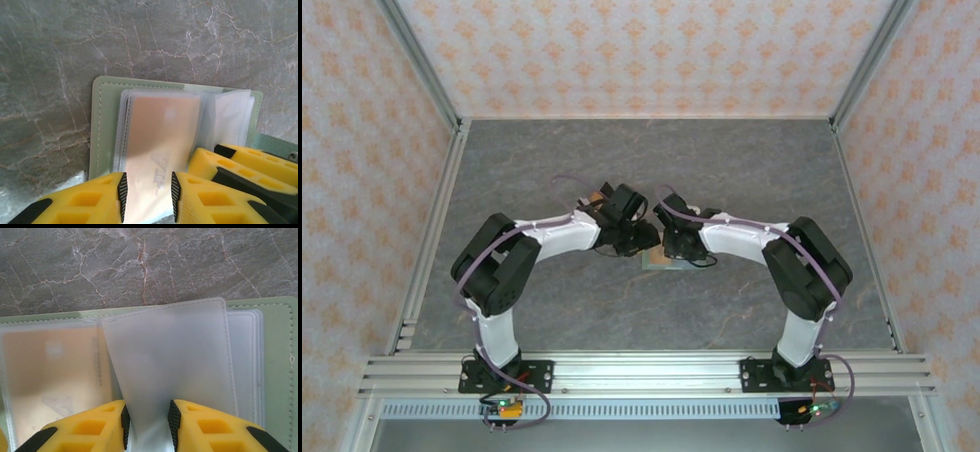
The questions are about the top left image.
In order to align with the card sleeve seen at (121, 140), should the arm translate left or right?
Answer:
left
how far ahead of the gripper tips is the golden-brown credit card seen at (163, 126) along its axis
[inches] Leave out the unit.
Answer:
1.1
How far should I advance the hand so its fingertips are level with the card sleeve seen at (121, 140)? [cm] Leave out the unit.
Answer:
1.4
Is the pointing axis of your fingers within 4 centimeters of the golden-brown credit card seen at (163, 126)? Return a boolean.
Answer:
True
